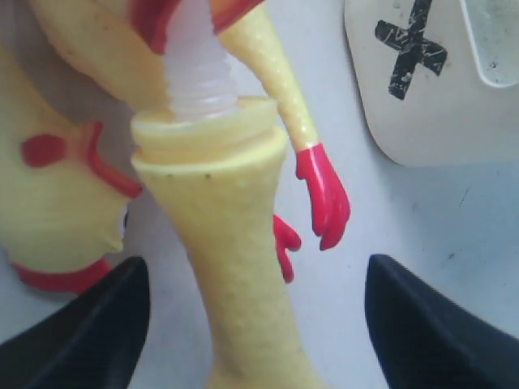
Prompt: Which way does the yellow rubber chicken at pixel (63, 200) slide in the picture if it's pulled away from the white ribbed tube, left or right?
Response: left

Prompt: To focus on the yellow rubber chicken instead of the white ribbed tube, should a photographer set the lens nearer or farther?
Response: farther

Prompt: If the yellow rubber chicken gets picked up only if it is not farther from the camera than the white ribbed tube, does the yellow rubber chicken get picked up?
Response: no

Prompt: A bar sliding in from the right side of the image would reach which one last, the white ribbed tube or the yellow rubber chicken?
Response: the yellow rubber chicken

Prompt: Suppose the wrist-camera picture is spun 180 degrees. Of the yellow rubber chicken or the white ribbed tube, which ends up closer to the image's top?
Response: the yellow rubber chicken

